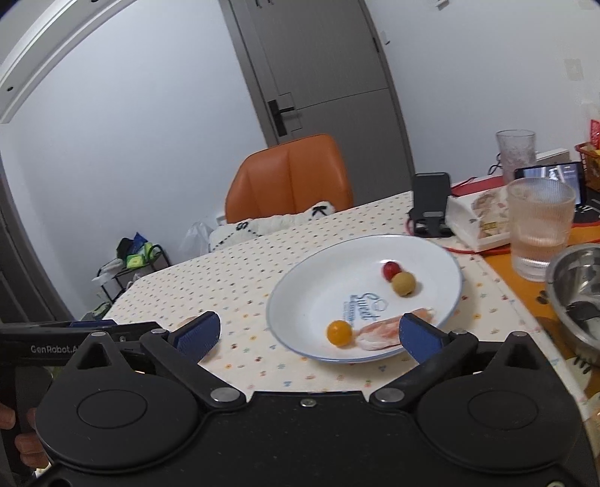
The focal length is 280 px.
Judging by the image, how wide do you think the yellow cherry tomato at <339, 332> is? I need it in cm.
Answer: I'd put it at 2.5 cm.
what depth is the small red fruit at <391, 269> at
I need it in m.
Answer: Looks like 0.314 m.
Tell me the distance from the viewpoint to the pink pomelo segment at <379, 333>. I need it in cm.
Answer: It's about 22.7 cm away.
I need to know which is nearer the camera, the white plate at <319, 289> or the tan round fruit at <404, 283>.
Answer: The tan round fruit is closer to the camera.
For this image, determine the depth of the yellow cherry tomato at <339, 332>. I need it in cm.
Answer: Roughly 25.1 cm from the viewpoint.
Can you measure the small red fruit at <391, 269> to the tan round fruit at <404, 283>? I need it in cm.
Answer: Somewhere around 3.4 cm.
